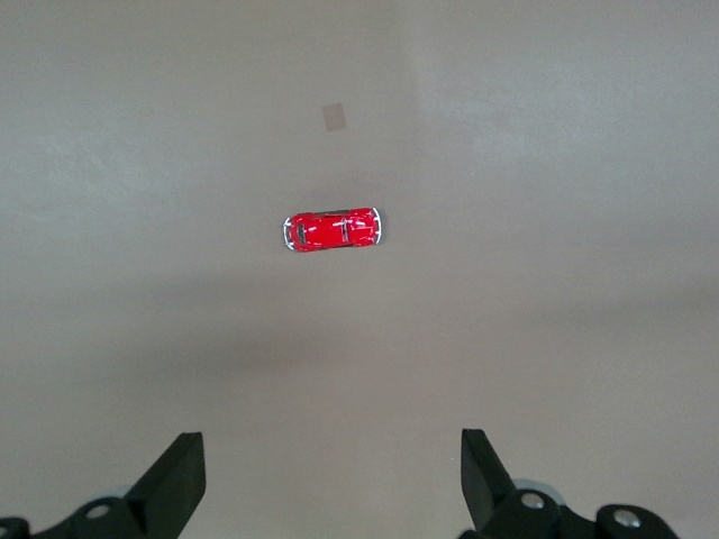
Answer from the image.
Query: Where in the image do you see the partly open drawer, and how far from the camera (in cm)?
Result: can't see any partly open drawer
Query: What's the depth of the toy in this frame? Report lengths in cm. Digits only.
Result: 52.0
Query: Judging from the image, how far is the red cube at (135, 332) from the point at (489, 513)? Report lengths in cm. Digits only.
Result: not in this picture
